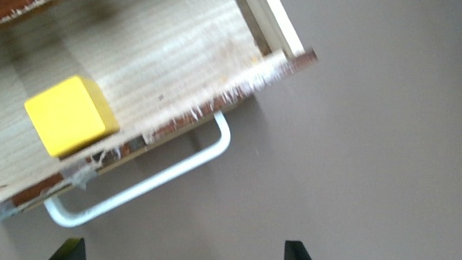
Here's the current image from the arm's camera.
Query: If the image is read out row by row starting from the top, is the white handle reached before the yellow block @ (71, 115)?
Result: no
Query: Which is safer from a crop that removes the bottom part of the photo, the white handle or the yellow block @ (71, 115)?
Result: the yellow block
